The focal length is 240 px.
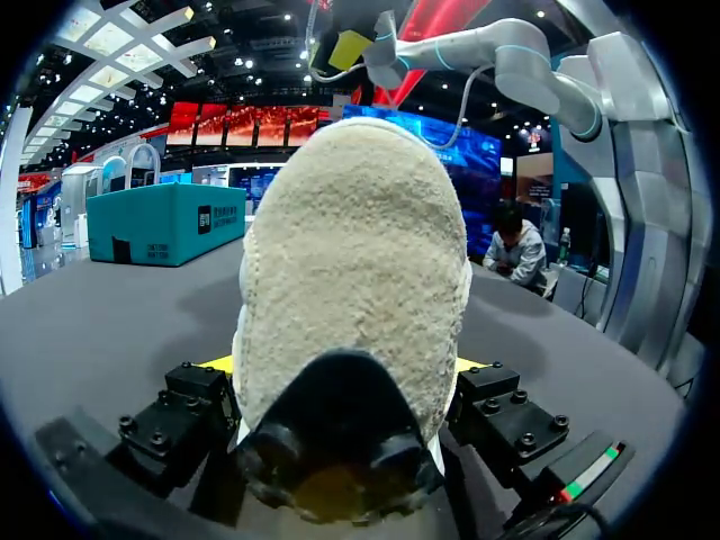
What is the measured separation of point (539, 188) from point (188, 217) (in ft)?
15.545

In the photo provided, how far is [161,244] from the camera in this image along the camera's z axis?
30.1cm

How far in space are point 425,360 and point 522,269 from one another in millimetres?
1635

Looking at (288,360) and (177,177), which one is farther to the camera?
(177,177)

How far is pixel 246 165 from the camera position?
4223 mm

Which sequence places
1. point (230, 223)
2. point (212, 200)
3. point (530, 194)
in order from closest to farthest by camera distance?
point (212, 200) < point (230, 223) < point (530, 194)

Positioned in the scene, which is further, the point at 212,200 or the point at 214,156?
the point at 214,156

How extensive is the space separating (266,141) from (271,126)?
0.352m

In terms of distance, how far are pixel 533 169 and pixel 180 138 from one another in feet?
23.906

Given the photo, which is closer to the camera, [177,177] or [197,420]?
[197,420]

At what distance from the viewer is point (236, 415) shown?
0.224 ft

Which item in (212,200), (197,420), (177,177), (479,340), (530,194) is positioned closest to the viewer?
(197,420)

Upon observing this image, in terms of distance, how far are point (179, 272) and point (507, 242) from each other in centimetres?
169.1

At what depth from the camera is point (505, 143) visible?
3.751 meters

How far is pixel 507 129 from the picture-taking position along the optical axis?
3588 mm

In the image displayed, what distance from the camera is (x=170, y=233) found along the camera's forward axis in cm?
30.1

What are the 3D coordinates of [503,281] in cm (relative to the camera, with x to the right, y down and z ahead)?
(28.0, 2.3, 37.9)

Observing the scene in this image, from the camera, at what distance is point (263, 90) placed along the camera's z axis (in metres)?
3.769

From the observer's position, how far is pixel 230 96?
3661mm

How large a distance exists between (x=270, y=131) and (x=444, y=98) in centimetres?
361.7

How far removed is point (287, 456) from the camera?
4.3 cm

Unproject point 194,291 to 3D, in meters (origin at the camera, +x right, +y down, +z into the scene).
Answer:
(-0.190, 0.027, 0.239)

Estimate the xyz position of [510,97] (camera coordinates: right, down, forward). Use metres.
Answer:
(0.306, -0.336, 0.293)
